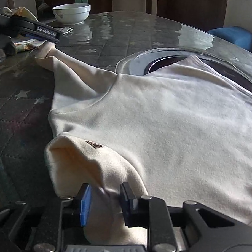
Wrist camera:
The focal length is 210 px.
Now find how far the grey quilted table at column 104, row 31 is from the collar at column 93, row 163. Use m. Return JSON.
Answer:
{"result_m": 0.506}
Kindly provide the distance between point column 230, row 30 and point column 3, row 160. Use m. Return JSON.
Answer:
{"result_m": 1.656}
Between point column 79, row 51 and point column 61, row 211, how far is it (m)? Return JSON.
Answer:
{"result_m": 0.410}
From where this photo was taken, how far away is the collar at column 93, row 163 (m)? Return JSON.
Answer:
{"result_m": 0.147}
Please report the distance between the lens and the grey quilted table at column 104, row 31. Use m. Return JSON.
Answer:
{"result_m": 0.550}
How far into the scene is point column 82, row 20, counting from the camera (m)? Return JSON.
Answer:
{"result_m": 0.630}
